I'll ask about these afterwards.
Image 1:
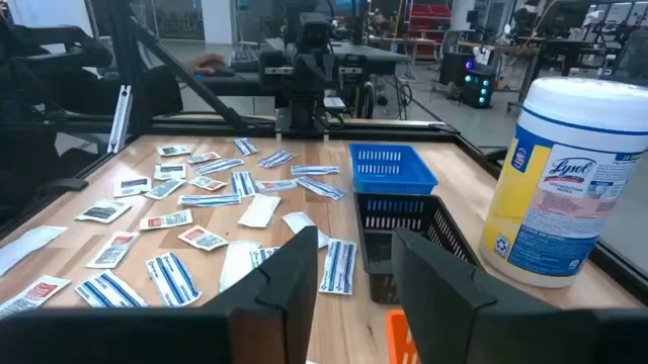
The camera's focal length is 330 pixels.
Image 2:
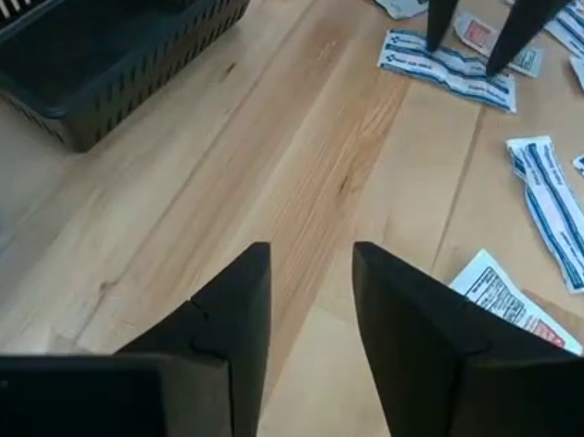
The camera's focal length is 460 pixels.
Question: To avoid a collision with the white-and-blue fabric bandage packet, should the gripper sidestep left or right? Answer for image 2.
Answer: left

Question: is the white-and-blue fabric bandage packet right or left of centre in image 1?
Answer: left

